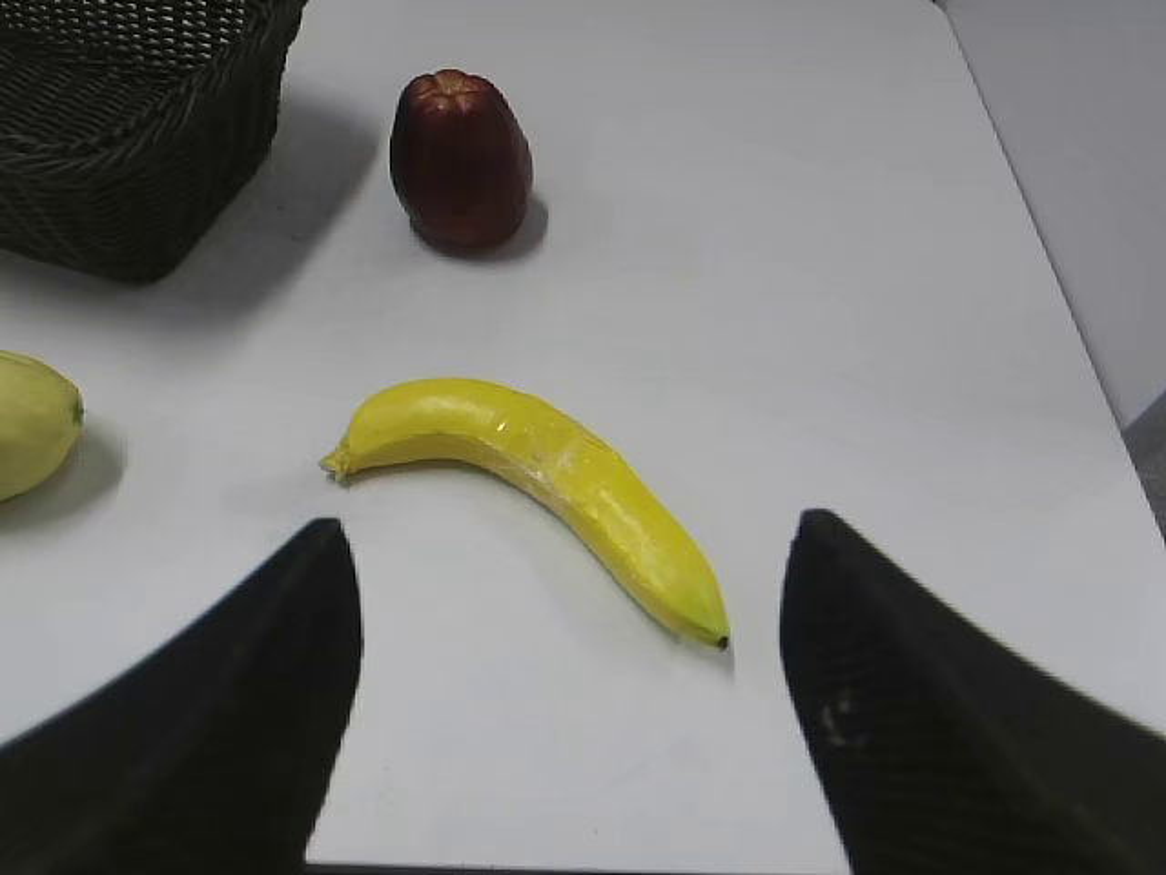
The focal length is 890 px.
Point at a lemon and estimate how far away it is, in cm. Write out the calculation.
Pixel: (31, 423)
Endpoints: (42, 361), (42, 482)
Size in pixels = 482 - 361 = 121 px
Physical size ≈ 4.7 cm
Depth = focal length * physical size / size in pixels = 890 * 4.7 / 121 = 34.6 cm
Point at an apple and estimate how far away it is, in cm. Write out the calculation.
Pixel: (461, 159)
Endpoints: (461, 72), (461, 257)
Size in pixels = 257 - 72 = 185 px
Physical size ≈ 9.1 cm
Depth = focal length * physical size / size in pixels = 890 * 9.1 / 185 = 43.8 cm
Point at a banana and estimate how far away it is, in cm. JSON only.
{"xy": [538, 483], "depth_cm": 35.8}
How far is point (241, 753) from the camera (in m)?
0.083
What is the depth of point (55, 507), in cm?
36.2
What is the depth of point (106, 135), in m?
0.350
